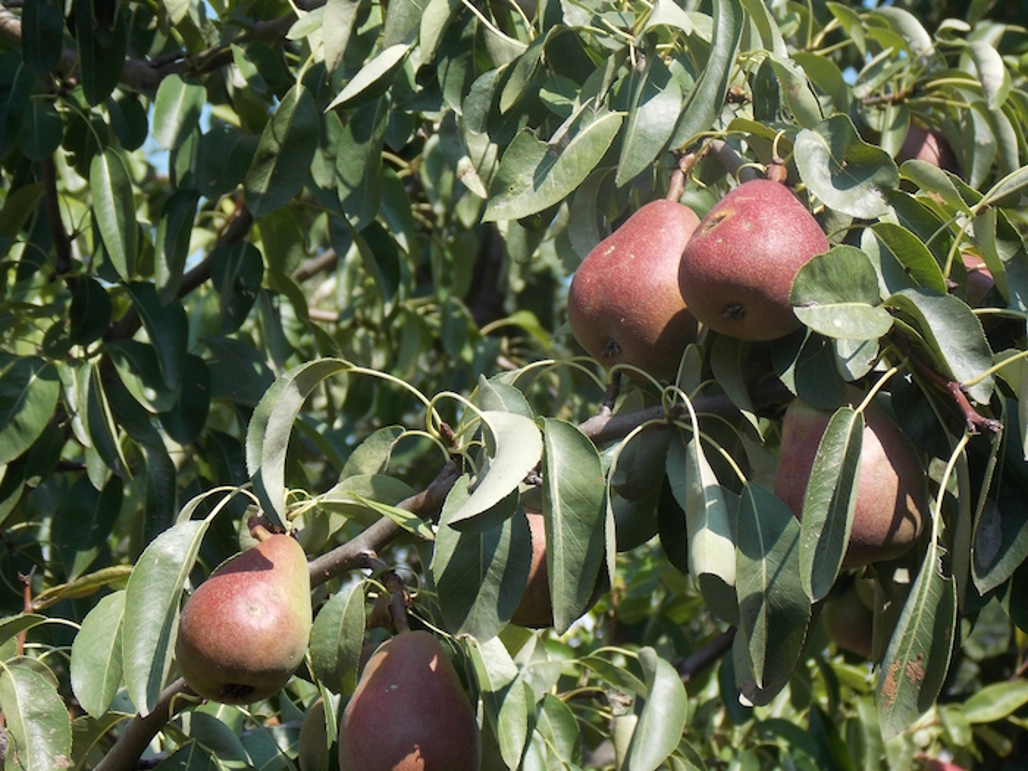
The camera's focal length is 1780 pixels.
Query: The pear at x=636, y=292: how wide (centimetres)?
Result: Roughly 6.4 cm.
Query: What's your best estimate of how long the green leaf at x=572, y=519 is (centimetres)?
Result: That's around 9.2 cm.
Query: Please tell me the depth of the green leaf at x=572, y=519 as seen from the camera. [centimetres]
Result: 79.8 cm, roughly.
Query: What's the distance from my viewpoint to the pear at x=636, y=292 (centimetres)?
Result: Its depth is about 86.8 cm.
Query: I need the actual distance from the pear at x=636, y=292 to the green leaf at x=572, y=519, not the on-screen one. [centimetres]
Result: Looks like 13.0 cm.
